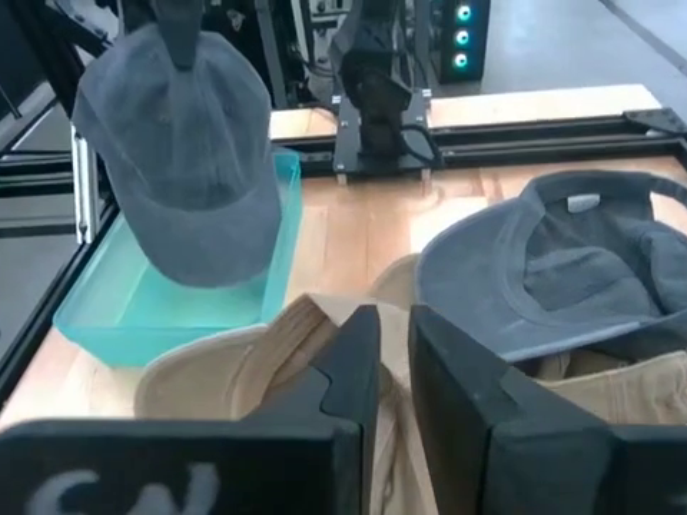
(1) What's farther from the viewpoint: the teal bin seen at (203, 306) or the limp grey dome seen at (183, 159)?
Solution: teal bin
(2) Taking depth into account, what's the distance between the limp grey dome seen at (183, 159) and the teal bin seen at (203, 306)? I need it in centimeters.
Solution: 18.0
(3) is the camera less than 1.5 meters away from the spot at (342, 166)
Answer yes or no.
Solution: Yes
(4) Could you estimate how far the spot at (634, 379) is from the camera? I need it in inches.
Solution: 11.3
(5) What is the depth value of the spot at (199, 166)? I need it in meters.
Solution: 0.359
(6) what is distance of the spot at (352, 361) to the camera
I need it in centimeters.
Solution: 7.6
